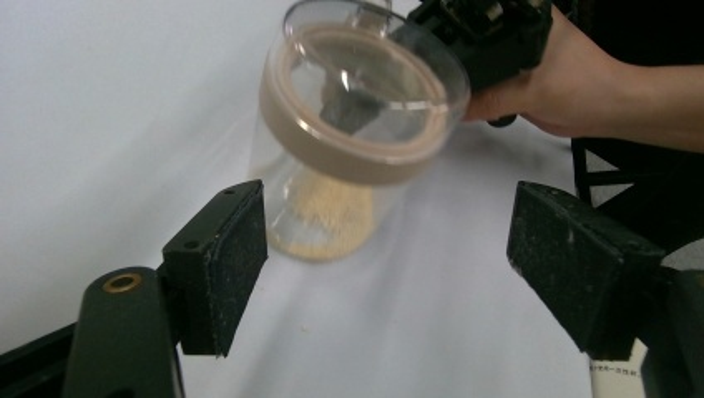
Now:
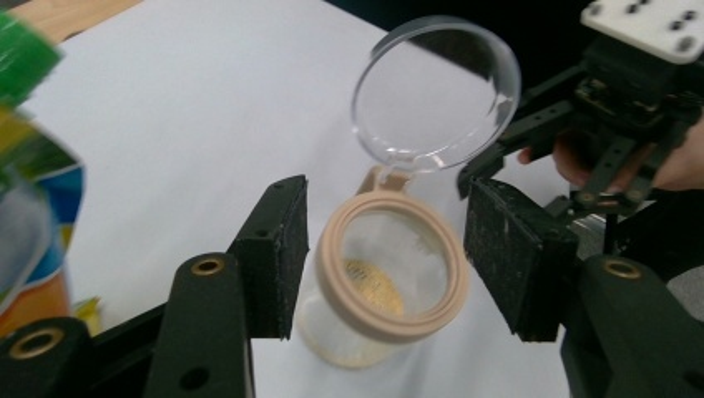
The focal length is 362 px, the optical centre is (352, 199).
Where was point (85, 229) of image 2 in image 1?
out of view
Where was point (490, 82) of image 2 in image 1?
out of view
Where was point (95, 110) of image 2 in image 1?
out of view
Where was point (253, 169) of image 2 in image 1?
[185, 105]
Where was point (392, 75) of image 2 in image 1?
out of view
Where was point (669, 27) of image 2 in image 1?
out of view
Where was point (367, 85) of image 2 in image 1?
out of view
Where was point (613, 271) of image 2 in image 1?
on the gripper
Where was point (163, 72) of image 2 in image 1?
out of view
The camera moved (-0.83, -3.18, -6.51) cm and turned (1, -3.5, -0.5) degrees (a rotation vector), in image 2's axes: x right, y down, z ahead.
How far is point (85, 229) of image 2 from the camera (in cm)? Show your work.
Same point in image 1: out of view, so can't triangulate
Depth by eye ≈ 23.7 cm
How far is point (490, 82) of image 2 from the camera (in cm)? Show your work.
Same point in image 1: out of view, so can't triangulate
Depth by eye ≈ 17.2 cm
